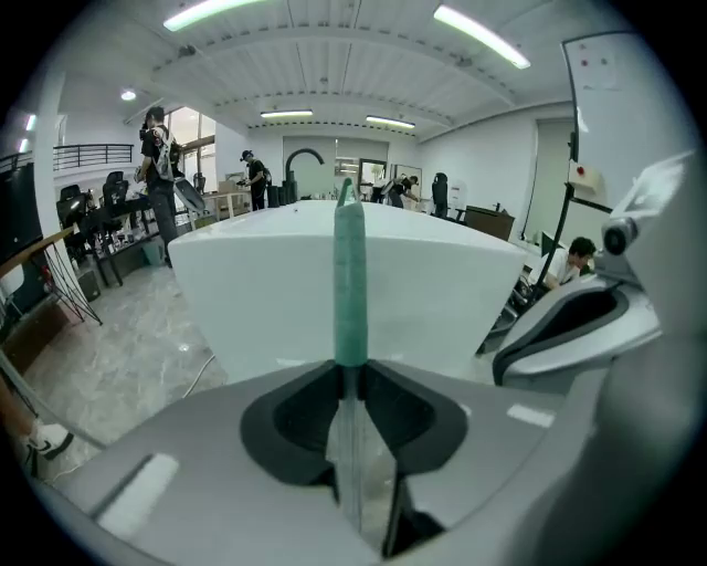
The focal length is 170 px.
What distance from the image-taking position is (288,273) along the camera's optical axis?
18.5 centimetres

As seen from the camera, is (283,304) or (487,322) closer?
(283,304)

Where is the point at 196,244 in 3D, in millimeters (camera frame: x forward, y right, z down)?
(156, -184, -47)

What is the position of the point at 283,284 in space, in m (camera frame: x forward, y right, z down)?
(0.191, -0.079, 0.001)

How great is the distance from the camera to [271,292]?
0.19 meters

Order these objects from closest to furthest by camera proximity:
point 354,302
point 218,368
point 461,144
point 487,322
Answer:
point 354,302
point 487,322
point 218,368
point 461,144

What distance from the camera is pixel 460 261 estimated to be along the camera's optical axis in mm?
199

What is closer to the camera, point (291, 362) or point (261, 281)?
point (261, 281)

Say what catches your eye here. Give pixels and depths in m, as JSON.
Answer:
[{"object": "handle", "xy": [350, 282], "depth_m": 0.099}]

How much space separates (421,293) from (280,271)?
0.18 m

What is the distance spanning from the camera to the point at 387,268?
7.59 inches

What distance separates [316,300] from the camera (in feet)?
0.68

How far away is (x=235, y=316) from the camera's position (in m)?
0.21

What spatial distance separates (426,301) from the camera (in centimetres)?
22.4

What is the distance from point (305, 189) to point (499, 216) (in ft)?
14.77

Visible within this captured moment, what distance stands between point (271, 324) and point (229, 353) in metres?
0.12

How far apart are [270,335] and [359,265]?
0.649 ft

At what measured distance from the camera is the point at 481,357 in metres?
0.60
